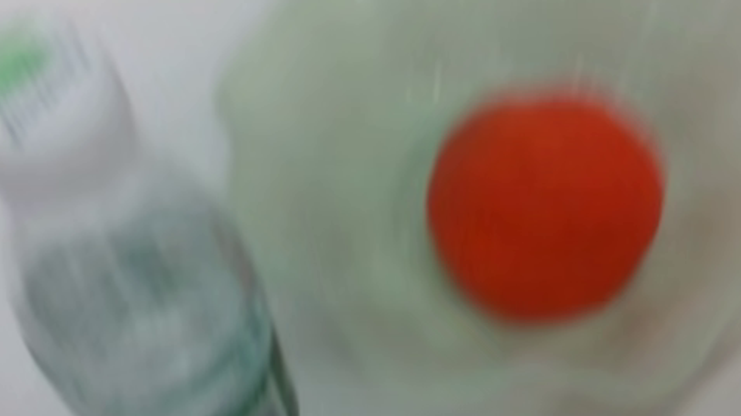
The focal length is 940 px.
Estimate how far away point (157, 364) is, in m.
0.230
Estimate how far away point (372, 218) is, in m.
0.372
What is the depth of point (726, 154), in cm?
36.5
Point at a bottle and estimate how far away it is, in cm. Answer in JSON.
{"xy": [156, 322], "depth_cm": 22.4}
